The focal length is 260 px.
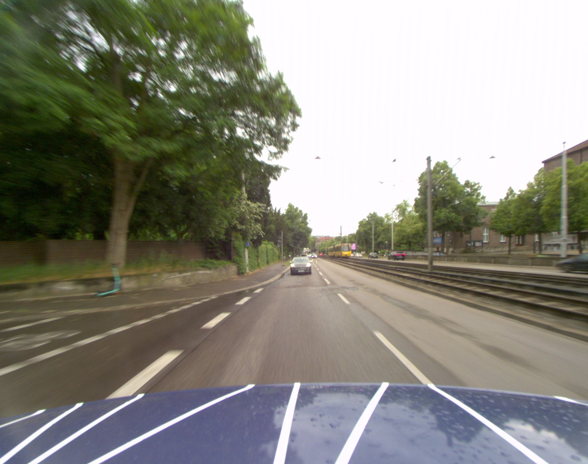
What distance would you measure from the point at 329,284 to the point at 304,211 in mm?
51087

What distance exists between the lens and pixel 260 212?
2038 centimetres

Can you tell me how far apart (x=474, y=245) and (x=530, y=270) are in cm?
2615

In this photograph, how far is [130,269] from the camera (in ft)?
37.9

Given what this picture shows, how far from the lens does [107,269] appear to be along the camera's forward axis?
9.66 m

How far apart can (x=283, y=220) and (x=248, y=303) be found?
44434mm

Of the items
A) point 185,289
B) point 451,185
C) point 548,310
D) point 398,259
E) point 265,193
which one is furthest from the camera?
point 398,259

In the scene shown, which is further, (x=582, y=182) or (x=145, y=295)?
(x=582, y=182)

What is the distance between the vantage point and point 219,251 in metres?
19.4

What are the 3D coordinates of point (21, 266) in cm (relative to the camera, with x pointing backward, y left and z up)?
(-1189, 1233, -160)

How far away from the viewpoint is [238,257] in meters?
19.1

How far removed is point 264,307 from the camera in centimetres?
854

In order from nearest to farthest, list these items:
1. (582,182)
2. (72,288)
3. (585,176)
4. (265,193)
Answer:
(72,288) < (265,193) < (582,182) < (585,176)

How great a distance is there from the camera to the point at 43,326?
6460 mm

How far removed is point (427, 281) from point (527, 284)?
4.36 meters

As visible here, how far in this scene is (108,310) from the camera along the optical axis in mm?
8043

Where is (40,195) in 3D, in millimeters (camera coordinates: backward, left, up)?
(-13862, 13079, 1819)

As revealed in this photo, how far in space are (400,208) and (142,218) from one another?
207 ft

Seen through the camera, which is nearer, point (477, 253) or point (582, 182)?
point (582, 182)

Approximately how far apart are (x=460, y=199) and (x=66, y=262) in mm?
46838

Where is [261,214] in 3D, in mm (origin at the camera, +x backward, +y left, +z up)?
(-23478, 2853, 1531)

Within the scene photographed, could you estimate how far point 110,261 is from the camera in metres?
11.2

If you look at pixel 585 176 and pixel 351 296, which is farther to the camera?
pixel 585 176
